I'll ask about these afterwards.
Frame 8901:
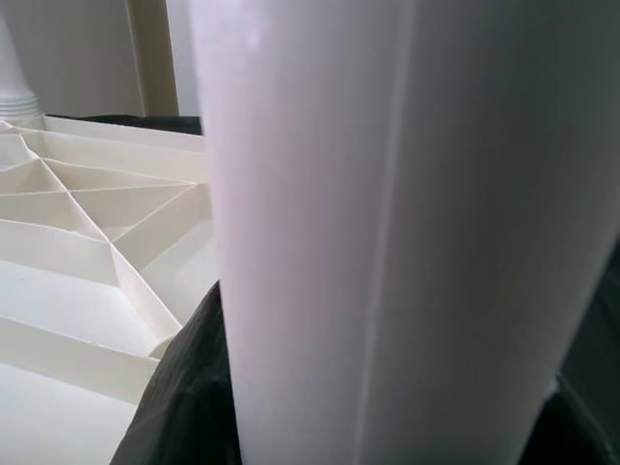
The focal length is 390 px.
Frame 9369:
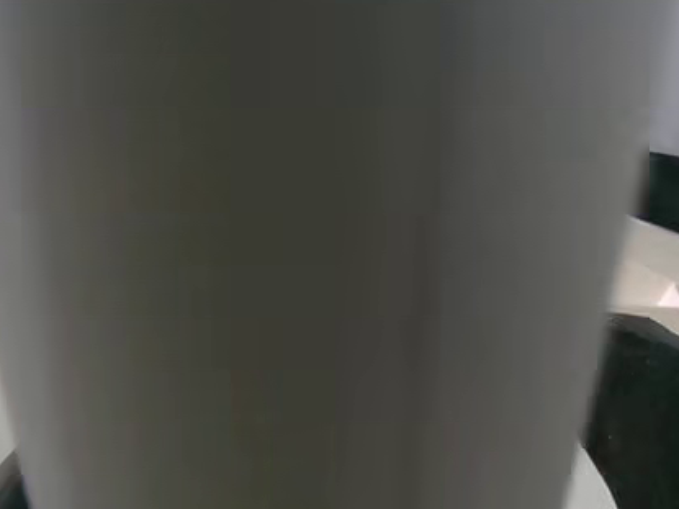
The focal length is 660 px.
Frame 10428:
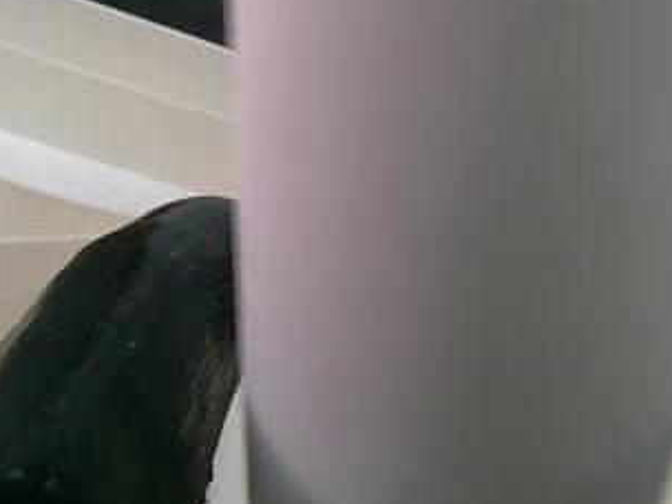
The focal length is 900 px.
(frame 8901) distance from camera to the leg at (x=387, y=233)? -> I'd say 5.0cm.
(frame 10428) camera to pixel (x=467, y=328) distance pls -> I'd estimate 6.1cm.
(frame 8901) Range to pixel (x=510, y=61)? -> 4.2cm from the camera.
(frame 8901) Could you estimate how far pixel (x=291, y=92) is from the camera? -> Estimated at 4.8cm.
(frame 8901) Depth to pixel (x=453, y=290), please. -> Maybe 5.2cm.
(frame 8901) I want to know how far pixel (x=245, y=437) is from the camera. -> 6.1cm.
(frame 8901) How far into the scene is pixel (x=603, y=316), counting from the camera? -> 6.2cm, roughly.
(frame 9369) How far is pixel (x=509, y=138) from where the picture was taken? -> 6.9cm or so.
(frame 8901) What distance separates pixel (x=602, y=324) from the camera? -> Approximately 6.1cm.
